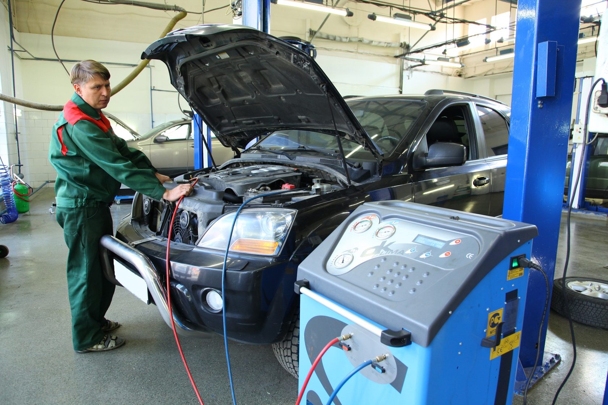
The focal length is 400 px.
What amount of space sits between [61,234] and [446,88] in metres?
16.2

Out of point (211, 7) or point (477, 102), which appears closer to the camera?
point (477, 102)

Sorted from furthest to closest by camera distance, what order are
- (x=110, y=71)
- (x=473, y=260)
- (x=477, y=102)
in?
(x=110, y=71)
(x=477, y=102)
(x=473, y=260)

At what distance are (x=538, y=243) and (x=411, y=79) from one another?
15009 mm

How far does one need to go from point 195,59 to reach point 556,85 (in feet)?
5.99

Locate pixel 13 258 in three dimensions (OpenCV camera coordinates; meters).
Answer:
(-2.89, 0.56, 3.99)

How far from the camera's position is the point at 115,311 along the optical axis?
2838mm

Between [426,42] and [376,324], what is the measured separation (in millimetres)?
16297

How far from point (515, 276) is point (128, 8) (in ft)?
38.4

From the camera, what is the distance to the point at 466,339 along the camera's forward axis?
108 centimetres

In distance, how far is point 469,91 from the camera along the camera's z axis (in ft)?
56.1

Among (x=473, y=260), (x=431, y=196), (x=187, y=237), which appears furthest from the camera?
(x=431, y=196)

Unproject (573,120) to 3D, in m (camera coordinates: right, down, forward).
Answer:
(5.88, -1.80, 8.77)

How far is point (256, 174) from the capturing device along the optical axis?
2289 mm

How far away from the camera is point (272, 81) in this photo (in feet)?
7.52

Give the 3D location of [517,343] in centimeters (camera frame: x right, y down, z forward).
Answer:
(67, 44, 126)

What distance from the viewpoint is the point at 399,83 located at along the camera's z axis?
1527 centimetres

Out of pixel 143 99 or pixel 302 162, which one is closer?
pixel 302 162

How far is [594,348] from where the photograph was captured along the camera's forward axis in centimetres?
238

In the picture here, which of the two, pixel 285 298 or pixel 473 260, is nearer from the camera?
pixel 473 260

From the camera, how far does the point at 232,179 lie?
2191 mm

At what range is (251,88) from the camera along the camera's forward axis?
2.46 m

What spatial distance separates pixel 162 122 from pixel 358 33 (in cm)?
743
